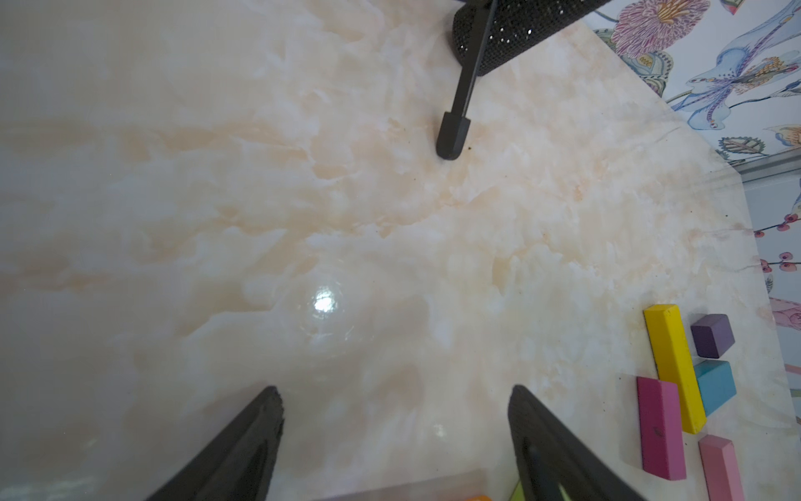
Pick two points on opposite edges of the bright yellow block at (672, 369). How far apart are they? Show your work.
Actual size ≈ 2.9 cm
Edge pixels: (658, 373), (692, 365)
Apparent size = sqrt((692 - 658)^2 + (373 - 365)^2) = 35 px
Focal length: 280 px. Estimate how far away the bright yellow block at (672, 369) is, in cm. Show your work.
Depth = focal length * actual size / apparent size = 280 * 2.9 / 35 = 23.2 cm
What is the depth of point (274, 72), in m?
0.12
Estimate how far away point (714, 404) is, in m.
0.25
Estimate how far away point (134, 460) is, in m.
0.08
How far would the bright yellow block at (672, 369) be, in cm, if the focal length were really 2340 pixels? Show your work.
Depth = focal length * actual size / apparent size = 2340 * 2.9 / 35 = 193.9 cm
